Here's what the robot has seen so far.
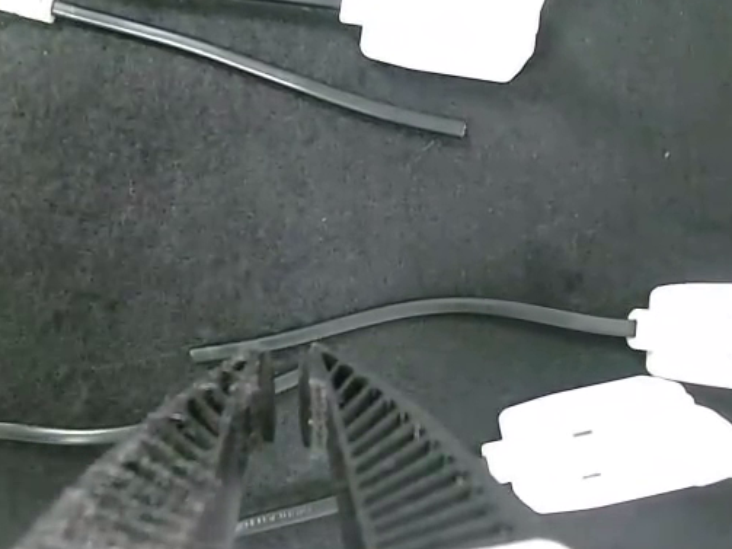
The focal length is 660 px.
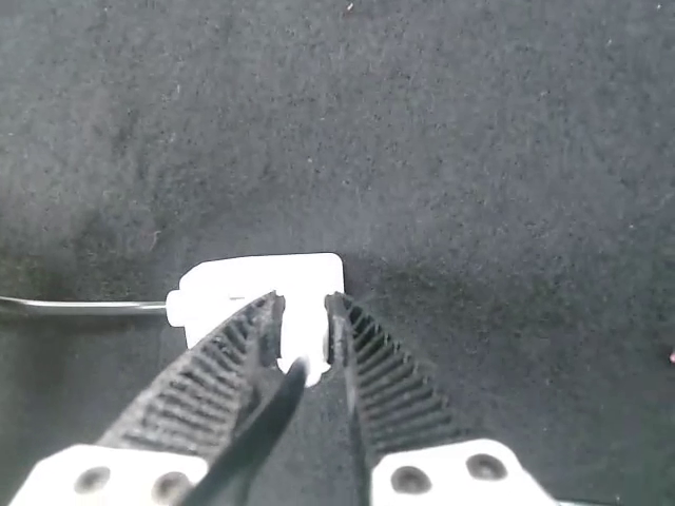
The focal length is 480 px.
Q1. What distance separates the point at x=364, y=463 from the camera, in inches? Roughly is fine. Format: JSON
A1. {"answer_in": 3}

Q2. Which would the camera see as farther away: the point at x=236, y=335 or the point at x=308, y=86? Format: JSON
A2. {"answer": "point at x=308, y=86"}

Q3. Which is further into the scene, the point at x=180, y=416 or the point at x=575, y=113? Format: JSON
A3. {"answer": "point at x=575, y=113"}

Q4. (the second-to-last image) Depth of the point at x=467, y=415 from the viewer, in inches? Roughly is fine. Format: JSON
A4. {"answer_in": 8}

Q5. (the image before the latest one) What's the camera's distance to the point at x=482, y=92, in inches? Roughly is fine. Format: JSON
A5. {"answer_in": 8}

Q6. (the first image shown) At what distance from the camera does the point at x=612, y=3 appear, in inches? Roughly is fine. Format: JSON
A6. {"answer_in": 8}

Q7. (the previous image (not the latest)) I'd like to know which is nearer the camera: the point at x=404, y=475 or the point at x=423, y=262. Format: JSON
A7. {"answer": "point at x=404, y=475"}

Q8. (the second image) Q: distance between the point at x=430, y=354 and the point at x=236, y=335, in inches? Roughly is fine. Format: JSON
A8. {"answer_in": 3}

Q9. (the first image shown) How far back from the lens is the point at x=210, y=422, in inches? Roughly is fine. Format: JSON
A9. {"answer_in": 4}

